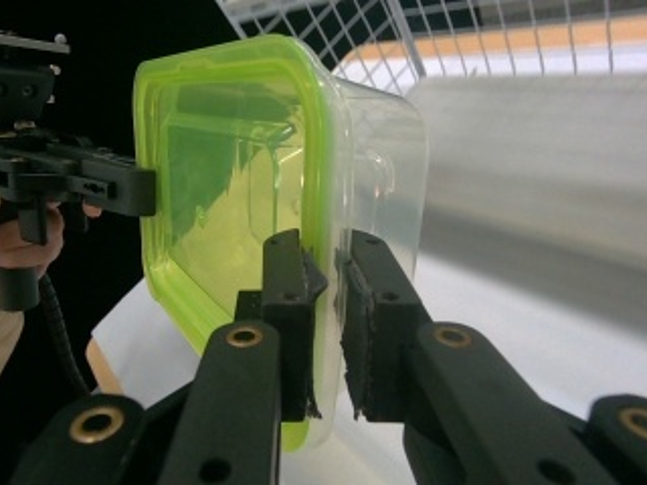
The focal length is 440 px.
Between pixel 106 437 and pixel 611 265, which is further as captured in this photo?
pixel 611 265

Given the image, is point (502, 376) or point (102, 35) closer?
point (502, 376)

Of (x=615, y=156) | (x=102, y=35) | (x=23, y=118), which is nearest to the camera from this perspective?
(x=23, y=118)

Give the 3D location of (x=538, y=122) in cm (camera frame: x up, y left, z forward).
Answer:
(9.7, -17.2, 36.9)

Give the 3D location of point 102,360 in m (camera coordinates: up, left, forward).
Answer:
(-0.137, 0.256, 0.487)

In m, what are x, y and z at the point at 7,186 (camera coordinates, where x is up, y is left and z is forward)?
(0.027, 0.154, 0.200)

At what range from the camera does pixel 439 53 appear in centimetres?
49.7

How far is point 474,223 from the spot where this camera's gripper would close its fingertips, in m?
0.258

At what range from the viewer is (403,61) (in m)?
0.524

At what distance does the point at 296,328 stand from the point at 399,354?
0.018 m

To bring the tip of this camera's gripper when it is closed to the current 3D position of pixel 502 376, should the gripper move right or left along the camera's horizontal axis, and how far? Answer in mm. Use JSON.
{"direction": "right", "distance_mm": 25}

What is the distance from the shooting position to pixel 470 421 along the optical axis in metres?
0.052

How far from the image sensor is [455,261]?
0.332 meters

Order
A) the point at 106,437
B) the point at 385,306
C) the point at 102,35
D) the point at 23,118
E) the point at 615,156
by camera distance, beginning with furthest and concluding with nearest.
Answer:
the point at 102,35, the point at 615,156, the point at 23,118, the point at 385,306, the point at 106,437

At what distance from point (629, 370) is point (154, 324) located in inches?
16.33

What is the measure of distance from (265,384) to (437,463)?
2.7 cm

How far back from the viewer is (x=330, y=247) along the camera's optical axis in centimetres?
10.0

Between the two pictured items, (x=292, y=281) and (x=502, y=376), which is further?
(x=292, y=281)

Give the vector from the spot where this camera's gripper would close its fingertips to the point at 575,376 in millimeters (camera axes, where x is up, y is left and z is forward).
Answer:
(-66, -137, 137)

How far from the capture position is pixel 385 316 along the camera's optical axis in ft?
0.241

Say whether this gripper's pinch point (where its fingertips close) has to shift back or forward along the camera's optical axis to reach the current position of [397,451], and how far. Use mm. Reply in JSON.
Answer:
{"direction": "forward", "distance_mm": 157}

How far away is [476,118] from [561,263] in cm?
17.2

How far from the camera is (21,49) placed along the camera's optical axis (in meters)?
0.242

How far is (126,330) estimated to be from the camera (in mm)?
489

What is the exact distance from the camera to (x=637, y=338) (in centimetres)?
24.7

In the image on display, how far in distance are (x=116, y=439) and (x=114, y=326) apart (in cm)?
51.5
